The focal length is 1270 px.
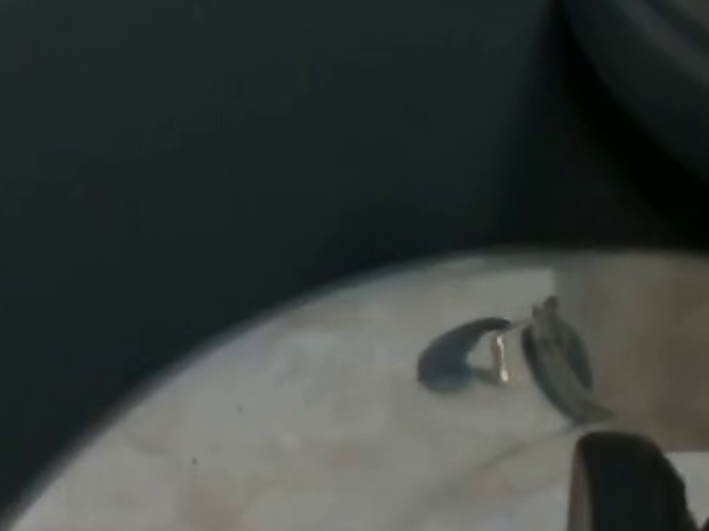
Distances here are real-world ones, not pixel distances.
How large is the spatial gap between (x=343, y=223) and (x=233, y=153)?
0.033 metres

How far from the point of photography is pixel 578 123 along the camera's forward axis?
312mm

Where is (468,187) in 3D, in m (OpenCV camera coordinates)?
(0.026, -0.018, 0.287)

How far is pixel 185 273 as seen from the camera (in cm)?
25.8

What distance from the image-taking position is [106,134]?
0.290 metres

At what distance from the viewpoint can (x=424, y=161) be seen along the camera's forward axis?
11.50 inches

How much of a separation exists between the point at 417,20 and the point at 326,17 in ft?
0.080

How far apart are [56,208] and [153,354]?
4.8 centimetres

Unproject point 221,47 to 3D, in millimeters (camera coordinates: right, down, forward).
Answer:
(-34, -55, 320)

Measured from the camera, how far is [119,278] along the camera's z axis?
25.6cm

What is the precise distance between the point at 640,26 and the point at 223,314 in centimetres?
12.2

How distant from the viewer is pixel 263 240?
26.7cm

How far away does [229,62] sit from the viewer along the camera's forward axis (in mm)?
316

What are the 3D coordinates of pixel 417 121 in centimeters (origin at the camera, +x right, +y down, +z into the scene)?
(1.5, -3.4, 30.4)

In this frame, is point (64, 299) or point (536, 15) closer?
point (64, 299)

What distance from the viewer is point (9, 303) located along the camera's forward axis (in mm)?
248

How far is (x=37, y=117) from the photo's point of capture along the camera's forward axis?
11.51 inches

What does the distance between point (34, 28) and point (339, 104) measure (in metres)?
0.081

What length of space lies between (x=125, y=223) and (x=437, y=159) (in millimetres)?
73
